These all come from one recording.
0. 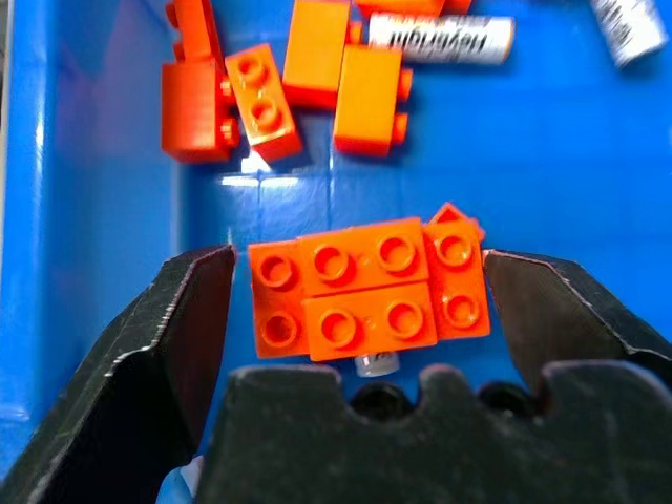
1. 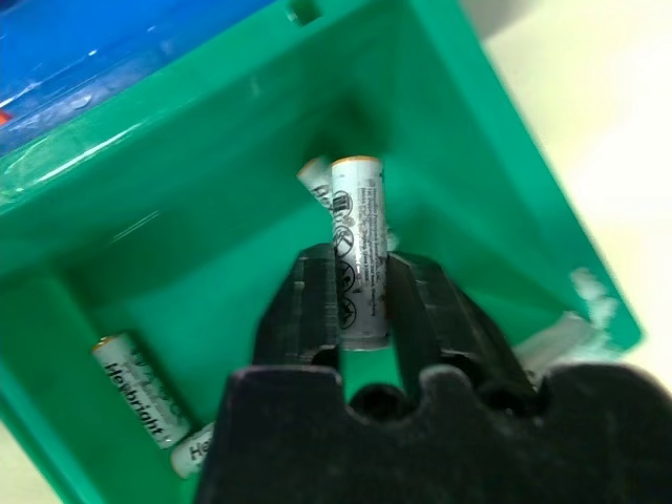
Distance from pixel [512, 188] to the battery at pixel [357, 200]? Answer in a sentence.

As the crow flies, the battery at pixel [357, 200] to pixel [512, 188] is 1.6 inches.

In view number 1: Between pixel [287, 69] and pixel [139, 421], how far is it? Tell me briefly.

The estimated distance from pixel [287, 69] to pixel [139, 421] is 5.4 inches.

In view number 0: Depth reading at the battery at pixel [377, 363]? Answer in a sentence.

The distance from the camera to the battery at pixel [377, 363] comes out to 4.9 inches.

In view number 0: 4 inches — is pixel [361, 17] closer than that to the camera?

No.

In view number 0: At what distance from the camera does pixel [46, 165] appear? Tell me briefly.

Pixel [46, 165] sits 3.6 inches from the camera.

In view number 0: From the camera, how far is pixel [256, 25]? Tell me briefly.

Pixel [256, 25] sits 6.0 inches from the camera.

